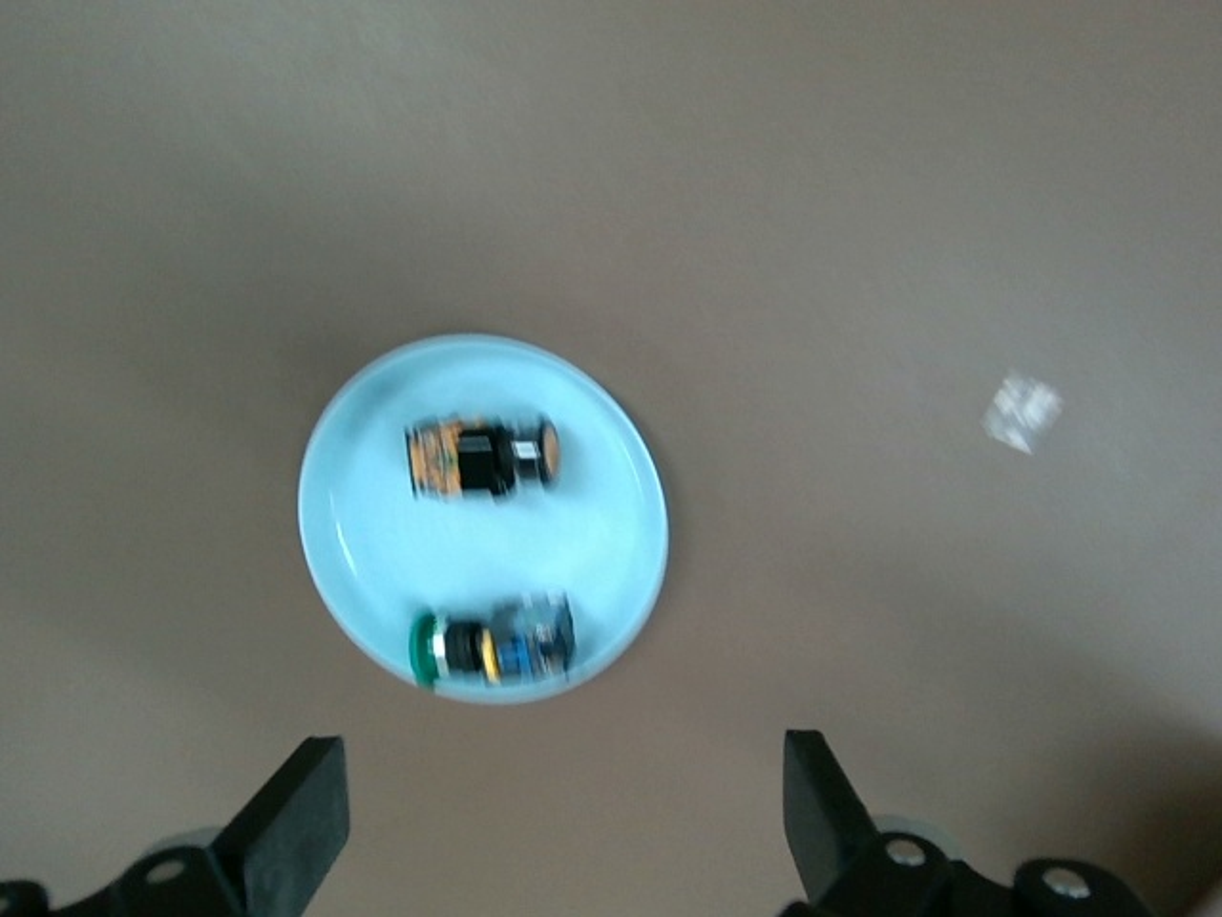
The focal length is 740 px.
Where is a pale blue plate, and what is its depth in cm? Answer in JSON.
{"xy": [392, 553], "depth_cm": 38.8}
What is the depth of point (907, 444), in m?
0.35
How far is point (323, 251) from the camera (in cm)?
35.9
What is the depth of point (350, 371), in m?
0.37
